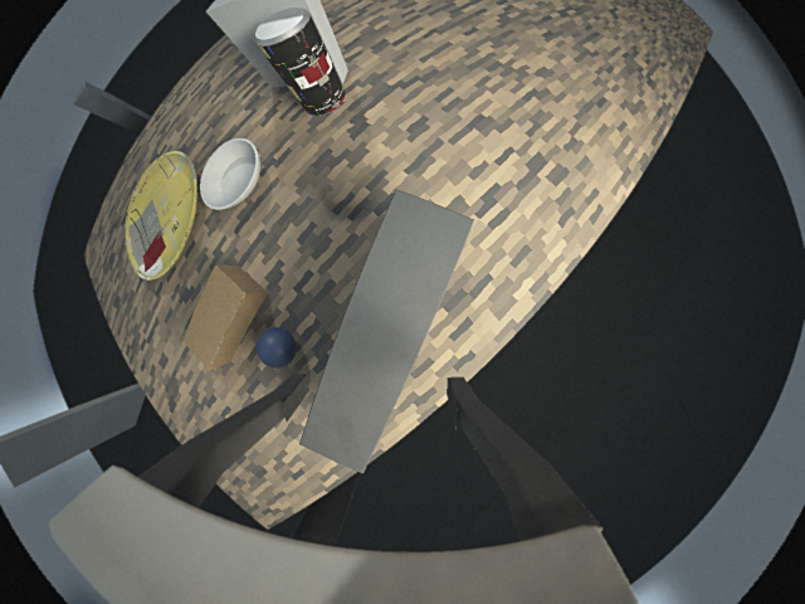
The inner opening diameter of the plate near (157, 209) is 7.1 inches.
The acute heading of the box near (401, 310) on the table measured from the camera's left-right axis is 68 degrees.
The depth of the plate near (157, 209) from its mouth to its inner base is 0.7 inches.
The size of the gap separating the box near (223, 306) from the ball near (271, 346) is 1.1 inches.
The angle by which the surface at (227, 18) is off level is 90 degrees.
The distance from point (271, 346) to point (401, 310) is 6.0 inches.
